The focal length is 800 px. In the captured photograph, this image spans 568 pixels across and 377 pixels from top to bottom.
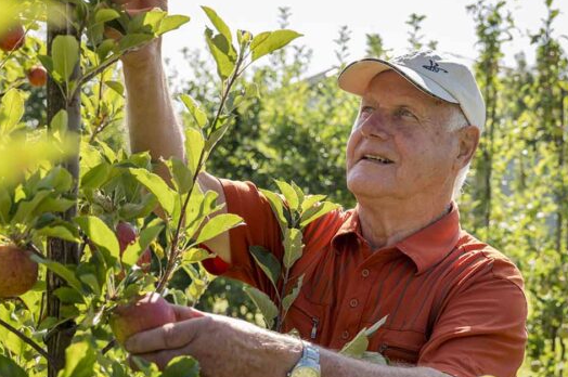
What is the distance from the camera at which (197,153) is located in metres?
1.27

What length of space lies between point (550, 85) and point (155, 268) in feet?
13.5

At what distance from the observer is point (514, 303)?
193 cm

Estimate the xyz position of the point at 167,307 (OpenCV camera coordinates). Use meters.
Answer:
(-0.17, 0.18, 1.20)

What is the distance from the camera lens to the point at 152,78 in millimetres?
1858

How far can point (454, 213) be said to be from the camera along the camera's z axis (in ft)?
7.80

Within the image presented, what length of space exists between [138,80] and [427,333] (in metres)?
0.93

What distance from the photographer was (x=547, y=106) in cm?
591

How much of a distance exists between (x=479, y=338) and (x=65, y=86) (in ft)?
3.54

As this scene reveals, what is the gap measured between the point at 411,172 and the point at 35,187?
1.43m

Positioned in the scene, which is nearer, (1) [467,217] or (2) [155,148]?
(2) [155,148]

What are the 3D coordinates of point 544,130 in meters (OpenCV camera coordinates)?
(1.90, -0.42, 5.90)

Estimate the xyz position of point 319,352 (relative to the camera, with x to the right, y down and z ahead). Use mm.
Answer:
(60, 282, 1374)

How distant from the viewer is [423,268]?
211 cm

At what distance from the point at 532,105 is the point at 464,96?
12.5 feet

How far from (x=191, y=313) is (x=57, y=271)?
27 cm

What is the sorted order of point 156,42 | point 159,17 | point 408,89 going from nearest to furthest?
point 159,17, point 156,42, point 408,89

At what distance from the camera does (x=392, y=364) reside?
173cm

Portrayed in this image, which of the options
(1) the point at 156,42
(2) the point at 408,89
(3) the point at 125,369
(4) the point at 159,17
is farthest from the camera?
(2) the point at 408,89

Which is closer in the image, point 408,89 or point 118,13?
point 118,13

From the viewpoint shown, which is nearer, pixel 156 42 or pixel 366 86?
pixel 156 42

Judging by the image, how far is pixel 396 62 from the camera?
2400 mm

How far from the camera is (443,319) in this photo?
74.4 inches
